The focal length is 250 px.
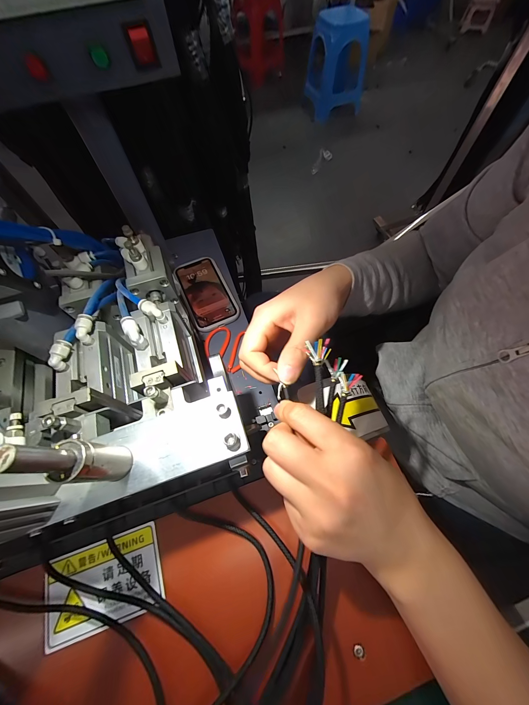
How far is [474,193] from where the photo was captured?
23.4 centimetres

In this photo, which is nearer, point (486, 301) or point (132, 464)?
point (132, 464)

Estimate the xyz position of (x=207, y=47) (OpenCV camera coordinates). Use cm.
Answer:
(-8.8, -47.4, 39.6)

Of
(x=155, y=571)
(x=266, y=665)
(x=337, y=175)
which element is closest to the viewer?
(x=266, y=665)

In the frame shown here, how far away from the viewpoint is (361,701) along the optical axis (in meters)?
0.17

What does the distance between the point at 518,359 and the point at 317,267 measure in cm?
86.8

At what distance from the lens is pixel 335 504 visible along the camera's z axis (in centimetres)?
13.0

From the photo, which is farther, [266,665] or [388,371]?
[388,371]

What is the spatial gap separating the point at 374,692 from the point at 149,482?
20.5 centimetres

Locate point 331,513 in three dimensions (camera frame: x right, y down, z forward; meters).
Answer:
(0.034, 0.083, 0.132)

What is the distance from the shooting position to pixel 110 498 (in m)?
0.15

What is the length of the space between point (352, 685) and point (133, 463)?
8.18 inches

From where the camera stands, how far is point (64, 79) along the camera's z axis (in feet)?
0.80

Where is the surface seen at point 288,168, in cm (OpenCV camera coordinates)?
(15.9, -119.8, 165.8)

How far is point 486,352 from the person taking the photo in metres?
0.18

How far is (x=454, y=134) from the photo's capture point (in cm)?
171.8

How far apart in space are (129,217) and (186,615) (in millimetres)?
519

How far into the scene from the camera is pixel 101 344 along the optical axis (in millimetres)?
249

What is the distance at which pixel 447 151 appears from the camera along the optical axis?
168.8 centimetres

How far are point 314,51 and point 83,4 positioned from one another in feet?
6.90

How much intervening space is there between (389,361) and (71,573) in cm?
34.8

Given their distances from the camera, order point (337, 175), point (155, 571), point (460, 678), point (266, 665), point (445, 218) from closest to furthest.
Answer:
point (460, 678), point (266, 665), point (155, 571), point (445, 218), point (337, 175)

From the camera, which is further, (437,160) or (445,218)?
(437,160)
